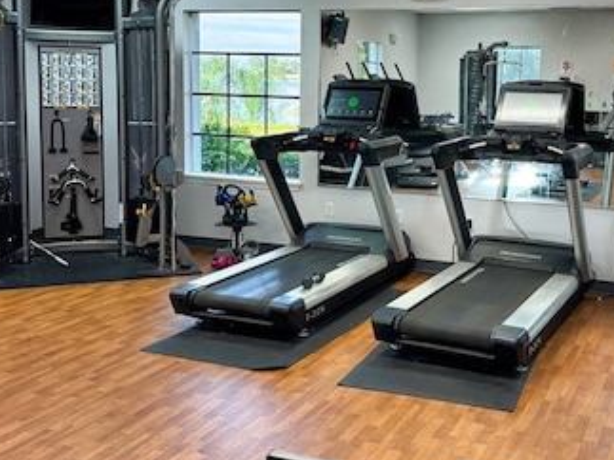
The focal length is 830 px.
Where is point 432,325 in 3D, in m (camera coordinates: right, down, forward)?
(0.72, 0.55, 4.73)

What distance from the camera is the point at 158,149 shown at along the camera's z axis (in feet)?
23.0

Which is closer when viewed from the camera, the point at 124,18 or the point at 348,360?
the point at 348,360

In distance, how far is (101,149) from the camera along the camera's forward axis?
24.6 ft

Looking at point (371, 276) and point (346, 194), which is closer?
point (371, 276)

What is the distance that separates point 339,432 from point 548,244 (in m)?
2.88

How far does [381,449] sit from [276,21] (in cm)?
476

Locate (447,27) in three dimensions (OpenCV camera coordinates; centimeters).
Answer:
(123, -176, 703)

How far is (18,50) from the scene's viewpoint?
711 cm

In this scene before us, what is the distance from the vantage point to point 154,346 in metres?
5.18

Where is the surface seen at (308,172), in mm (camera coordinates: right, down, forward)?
(23, -528, 7455)

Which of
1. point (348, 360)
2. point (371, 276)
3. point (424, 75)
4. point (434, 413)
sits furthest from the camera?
point (424, 75)

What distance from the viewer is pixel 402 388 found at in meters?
4.46

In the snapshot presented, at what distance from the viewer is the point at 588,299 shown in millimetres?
6199

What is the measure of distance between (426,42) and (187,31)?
2.28m

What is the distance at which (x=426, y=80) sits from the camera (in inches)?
288

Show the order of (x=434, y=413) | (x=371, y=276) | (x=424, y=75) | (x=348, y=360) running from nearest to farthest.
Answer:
1. (x=434, y=413)
2. (x=348, y=360)
3. (x=371, y=276)
4. (x=424, y=75)

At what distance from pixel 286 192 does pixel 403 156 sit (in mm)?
1071

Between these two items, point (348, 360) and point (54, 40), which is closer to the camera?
point (348, 360)

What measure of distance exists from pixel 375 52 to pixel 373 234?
1.68 meters

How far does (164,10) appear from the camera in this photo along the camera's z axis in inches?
268

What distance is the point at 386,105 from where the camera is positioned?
21.0 ft

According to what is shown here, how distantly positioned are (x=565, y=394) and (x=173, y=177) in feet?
12.3
